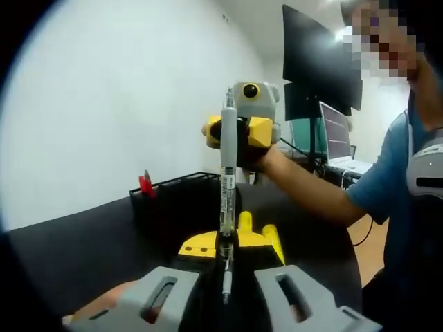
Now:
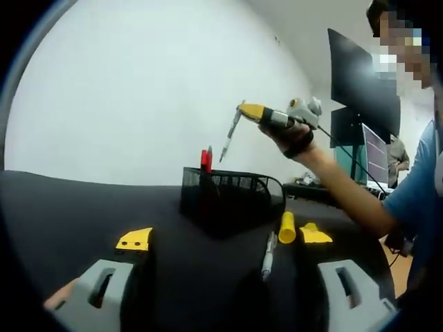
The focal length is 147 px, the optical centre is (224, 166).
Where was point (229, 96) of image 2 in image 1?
[170, 86]
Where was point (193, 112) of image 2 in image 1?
[133, 114]
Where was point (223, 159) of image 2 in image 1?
[173, 155]
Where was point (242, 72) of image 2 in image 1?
[184, 58]
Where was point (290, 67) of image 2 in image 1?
[238, 44]
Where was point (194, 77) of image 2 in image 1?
[130, 75]
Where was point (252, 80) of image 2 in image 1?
[195, 64]
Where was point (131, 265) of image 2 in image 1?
on the gripper
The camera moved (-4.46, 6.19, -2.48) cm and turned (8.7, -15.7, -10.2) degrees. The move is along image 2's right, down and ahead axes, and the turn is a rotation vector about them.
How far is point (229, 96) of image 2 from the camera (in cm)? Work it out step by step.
Same point in image 1: (170, 86)
Lens distortion: too large to triangulate
Depth by eye ~ 73.0 cm
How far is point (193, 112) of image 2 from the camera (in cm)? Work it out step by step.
Same point in image 1: (133, 114)
Lens distortion: too large to triangulate
Depth by eye ~ 60.3 cm
